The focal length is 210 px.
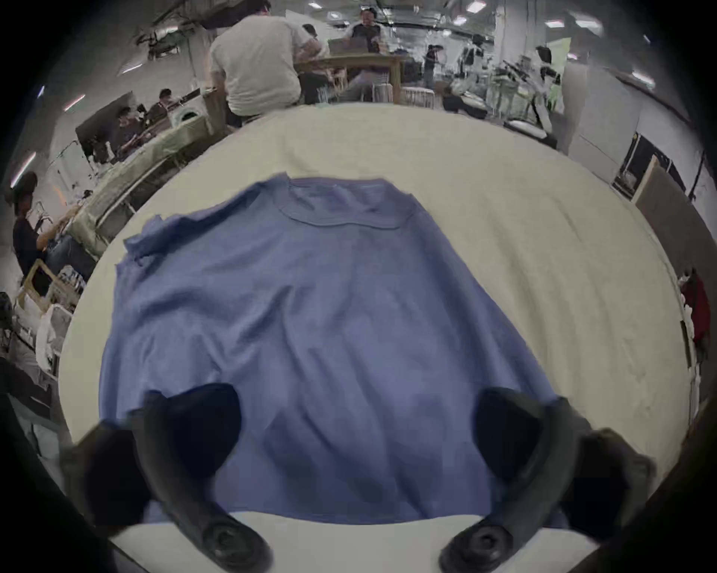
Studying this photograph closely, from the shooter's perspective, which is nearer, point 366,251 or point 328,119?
point 366,251

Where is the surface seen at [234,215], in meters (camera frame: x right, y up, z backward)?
(-0.149, 0.087, -0.218)

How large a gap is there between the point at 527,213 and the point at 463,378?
0.237m

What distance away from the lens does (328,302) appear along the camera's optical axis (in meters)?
0.148

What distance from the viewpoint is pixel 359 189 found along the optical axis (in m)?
0.229

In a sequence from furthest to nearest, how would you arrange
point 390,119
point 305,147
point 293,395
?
point 390,119, point 305,147, point 293,395

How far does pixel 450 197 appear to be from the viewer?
0.717 ft

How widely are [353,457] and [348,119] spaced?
2.072 ft

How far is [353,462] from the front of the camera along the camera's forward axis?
90 millimetres

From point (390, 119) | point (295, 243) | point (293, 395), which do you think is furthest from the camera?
point (390, 119)

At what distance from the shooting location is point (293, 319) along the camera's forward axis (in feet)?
0.467

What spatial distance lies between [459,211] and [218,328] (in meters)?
0.253

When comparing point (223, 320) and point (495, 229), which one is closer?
point (223, 320)

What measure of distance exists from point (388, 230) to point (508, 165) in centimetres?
33.7

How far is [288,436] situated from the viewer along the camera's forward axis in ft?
0.322

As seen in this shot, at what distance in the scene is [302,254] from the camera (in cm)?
17.5

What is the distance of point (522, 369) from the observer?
109 millimetres

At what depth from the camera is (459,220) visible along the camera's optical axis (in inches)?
7.66

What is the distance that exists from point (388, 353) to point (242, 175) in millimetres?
346

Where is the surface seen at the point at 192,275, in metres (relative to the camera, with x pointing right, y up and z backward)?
(-0.160, 0.012, -0.164)

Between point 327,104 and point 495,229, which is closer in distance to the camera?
point 495,229

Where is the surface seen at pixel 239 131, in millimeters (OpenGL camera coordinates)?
(-413, 537, -525)

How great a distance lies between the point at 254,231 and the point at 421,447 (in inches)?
9.00
